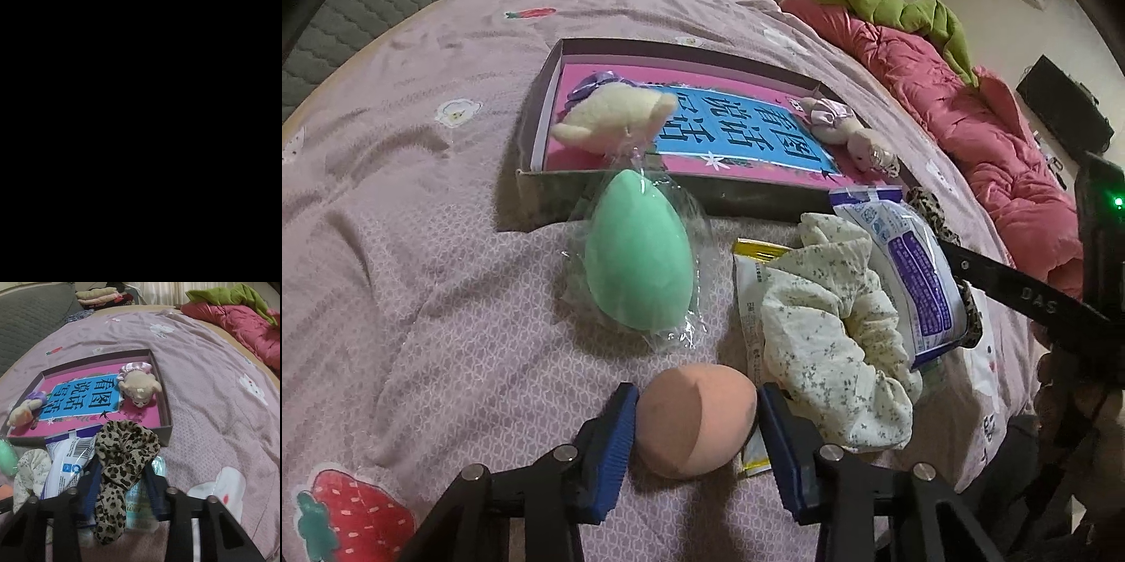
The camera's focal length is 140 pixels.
Is the shallow box at (167, 410) less than 22cm from the camera? Answer yes or no. Answer: Yes
What is the distance between the camera and the leopard-print scrunchie at (123, 450) (centimeters)? Answer: 11.7
Say which is more distant from the camera: the spot at (145, 535) or the spot at (97, 334). Answer: spot at (97, 334)
Between the spot at (113, 410) and the spot at (225, 448), what's closest to the camera? Answer: spot at (225, 448)
The spot at (93, 447) and the spot at (108, 331): how much farther off is the second one (centimeters)? Answer: 33.8
